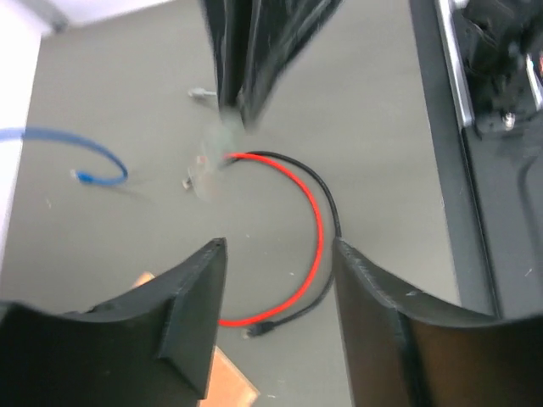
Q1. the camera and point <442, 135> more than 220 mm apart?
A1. Yep.

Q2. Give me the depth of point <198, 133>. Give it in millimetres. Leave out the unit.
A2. 521

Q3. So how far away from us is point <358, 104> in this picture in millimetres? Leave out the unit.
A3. 466

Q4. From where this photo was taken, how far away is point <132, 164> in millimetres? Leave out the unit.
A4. 539

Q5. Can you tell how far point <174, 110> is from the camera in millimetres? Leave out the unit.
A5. 545

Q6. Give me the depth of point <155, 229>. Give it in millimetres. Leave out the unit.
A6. 497

